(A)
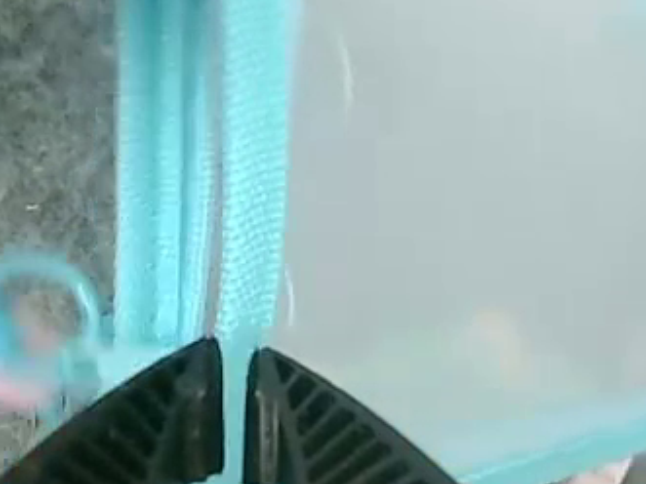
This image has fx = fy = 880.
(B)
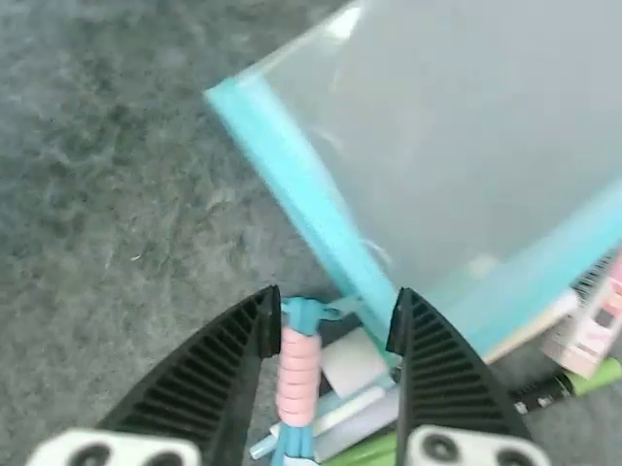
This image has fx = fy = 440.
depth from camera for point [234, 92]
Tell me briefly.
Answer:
Looking through the camera, point [234, 92] is about 15.8 cm away.
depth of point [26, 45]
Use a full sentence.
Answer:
From where the picture was taken, point [26, 45] is about 15.4 cm away.
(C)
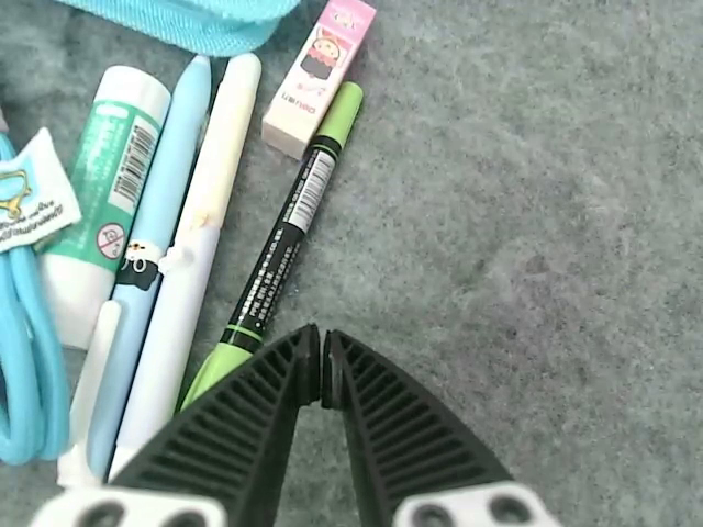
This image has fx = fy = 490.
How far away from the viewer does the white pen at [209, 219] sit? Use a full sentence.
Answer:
The range from the camera to the white pen at [209, 219] is 14.8 cm.
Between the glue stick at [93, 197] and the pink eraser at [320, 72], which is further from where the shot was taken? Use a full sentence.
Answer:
Seen from the camera, of the pink eraser at [320, 72] and the glue stick at [93, 197] the further one is the pink eraser.
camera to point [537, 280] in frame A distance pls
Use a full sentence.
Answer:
The distance from the camera to point [537, 280] in frame A comes out to 23.7 cm.
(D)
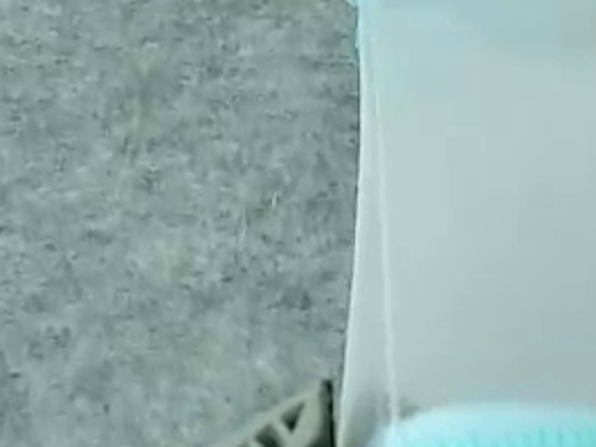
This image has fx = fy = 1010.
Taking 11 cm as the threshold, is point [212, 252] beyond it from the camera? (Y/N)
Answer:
Y
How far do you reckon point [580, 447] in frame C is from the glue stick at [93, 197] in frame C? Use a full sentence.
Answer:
The vector from point [580, 447] in frame C to the glue stick at [93, 197] in frame C has a length of 16.6 cm.
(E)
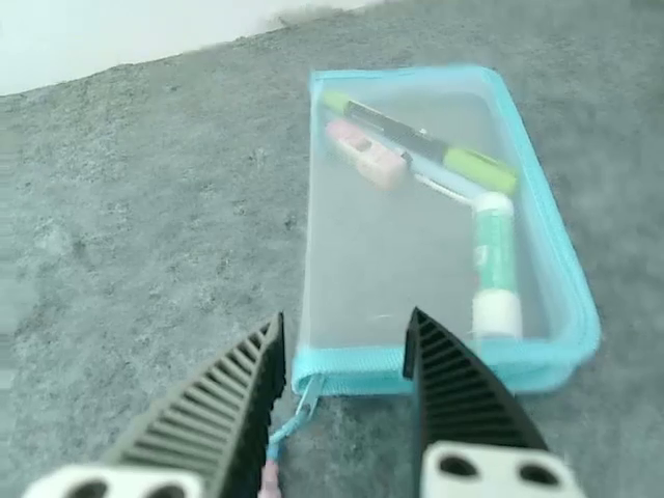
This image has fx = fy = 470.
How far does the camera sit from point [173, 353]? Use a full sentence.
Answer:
Seen from the camera, point [173, 353] lies at a depth of 21.2 cm.
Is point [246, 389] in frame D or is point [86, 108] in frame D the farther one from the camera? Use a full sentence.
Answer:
In terms of distance to the camera, between point [246, 389] in frame D and point [86, 108] in frame D the larger belongs to point [86, 108] in frame D.
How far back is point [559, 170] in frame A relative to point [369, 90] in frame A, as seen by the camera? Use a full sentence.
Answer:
Along the optical axis, point [559, 170] in frame A is offset behind point [369, 90] in frame A by 3.9 cm.
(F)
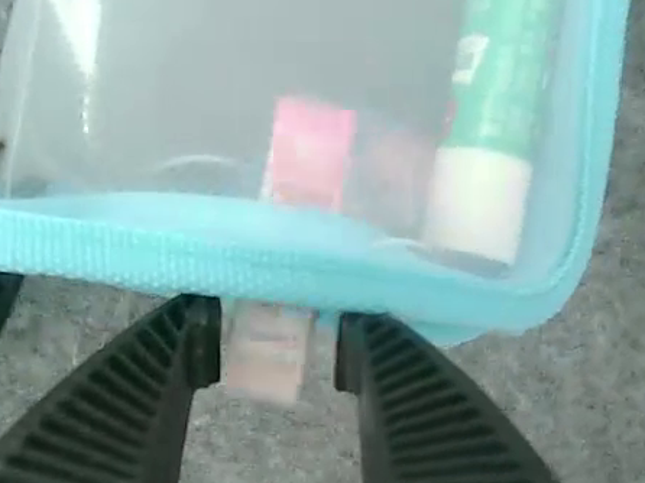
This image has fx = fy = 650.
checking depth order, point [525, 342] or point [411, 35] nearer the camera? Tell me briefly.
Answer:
Depth-wise, of point [525, 342] and point [411, 35], the nearer is point [411, 35].
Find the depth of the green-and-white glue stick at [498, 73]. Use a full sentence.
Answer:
The green-and-white glue stick at [498, 73] sits 18.4 cm from the camera.
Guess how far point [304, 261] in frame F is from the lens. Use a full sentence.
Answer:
The distance from the camera to point [304, 261] in frame F comes out to 12.7 cm.
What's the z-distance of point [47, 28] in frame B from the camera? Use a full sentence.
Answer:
Point [47, 28] in frame B has a depth from the camera of 15.4 cm.
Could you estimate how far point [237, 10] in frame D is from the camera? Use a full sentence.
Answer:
The picture puts point [237, 10] in frame D at a depth of 26.7 cm.
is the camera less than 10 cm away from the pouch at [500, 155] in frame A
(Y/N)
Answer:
N
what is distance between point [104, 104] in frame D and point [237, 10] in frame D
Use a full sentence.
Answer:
A string stretched from point [104, 104] in frame D to point [237, 10] in frame D would measure 4.2 cm.
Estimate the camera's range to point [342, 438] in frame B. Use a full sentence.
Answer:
Along the camera's viewing axis, point [342, 438] in frame B is 18.3 cm out.
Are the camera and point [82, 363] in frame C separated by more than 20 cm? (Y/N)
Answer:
N
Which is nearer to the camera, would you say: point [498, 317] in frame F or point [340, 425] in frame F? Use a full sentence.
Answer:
Of point [498, 317] in frame F and point [340, 425] in frame F, the lower depth value goes to point [498, 317] in frame F.
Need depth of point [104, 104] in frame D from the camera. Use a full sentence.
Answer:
The camera is separated from point [104, 104] in frame D by 25.4 cm.
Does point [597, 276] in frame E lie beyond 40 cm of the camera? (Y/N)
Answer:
N
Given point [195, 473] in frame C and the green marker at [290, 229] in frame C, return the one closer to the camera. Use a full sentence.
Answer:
Depth-wise, of point [195, 473] in frame C and the green marker at [290, 229] in frame C, the nearer is point [195, 473] in frame C.
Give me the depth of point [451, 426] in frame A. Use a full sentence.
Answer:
The z-distance from the camera to point [451, 426] in frame A is 23.0 cm.
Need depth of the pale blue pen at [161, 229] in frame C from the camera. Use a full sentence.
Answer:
Seen from the camera, the pale blue pen at [161, 229] in frame C lies at a depth of 14.3 cm.
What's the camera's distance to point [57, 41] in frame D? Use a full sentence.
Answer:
The camera is separated from point [57, 41] in frame D by 26.5 cm.
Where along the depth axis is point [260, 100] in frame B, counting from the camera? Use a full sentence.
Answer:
Along the camera's viewing axis, point [260, 100] in frame B is 16.6 cm out.
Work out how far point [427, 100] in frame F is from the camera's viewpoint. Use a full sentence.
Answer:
The camera sees point [427, 100] in frame F at a depth of 20.0 cm.
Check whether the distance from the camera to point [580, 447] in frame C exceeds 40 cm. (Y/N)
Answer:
N
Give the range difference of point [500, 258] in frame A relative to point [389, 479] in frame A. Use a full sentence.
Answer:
Relative to point [389, 479] in frame A, point [500, 258] in frame A is further back by 12.7 cm.
